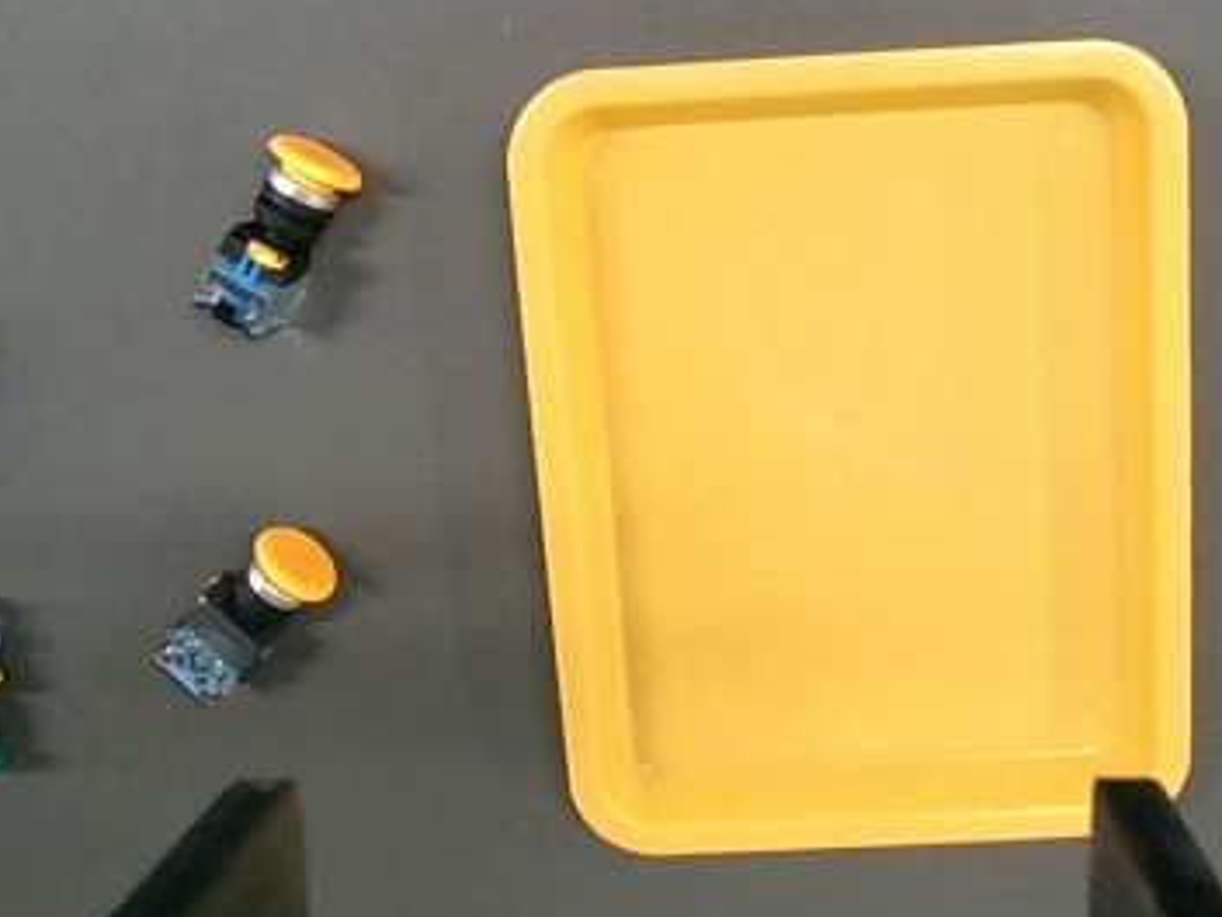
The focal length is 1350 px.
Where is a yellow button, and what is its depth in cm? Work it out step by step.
Position in the image: (289, 557)
Edge pixels: (273, 528), (321, 600)
Size in pixels = √((321 − 273)² + (600 − 528)²) = 87 px
Actual size ≈ 3.7 cm
Depth = focal length × actual size / size in pixels = 1350 × 3.7 / 87 = 57.4 cm
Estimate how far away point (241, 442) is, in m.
0.585
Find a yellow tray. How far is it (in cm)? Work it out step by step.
Position in the image: (855, 310)
Edge pixels: (843, 57), (882, 841)
Size in pixels = √((882 − 843)² + (841 − 57)²) = 785 px
Actual size ≈ 32.8 cm
Depth = focal length × actual size / size in pixels = 1350 × 32.8 / 785 = 56.4 cm
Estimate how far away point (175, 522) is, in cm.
59.2
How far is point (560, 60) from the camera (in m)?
0.548
